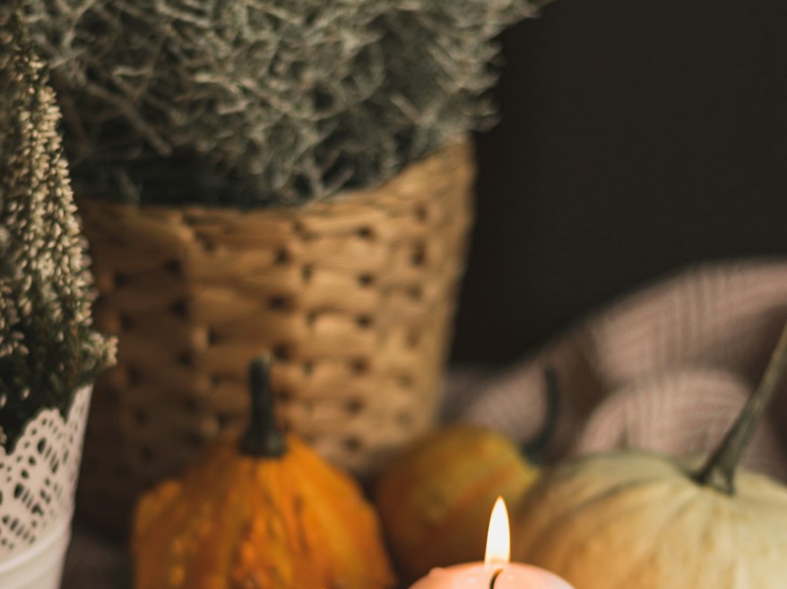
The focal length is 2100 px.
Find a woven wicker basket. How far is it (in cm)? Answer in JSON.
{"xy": [281, 303], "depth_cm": 84.8}
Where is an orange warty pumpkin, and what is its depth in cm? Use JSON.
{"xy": [255, 529], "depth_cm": 81.1}
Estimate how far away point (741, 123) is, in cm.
107.0
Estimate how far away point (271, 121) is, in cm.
80.7
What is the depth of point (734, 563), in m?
0.742
